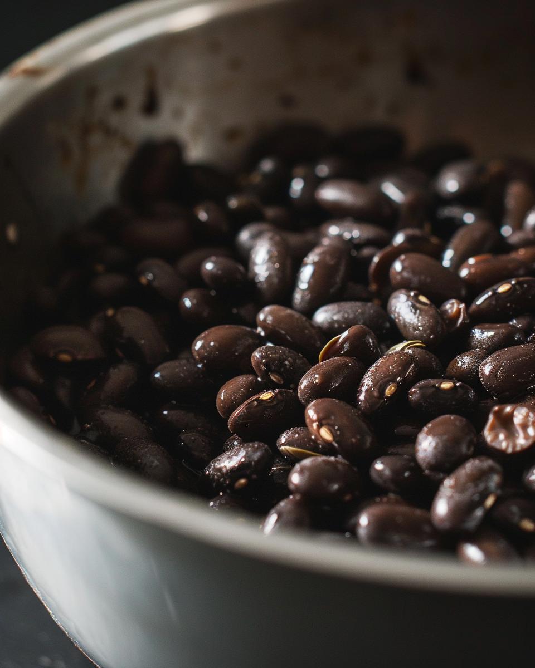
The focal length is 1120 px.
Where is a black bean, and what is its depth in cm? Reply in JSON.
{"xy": [397, 527], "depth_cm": 18.4}
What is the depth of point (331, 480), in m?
0.194
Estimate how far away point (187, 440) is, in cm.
22.4
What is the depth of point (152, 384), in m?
0.240
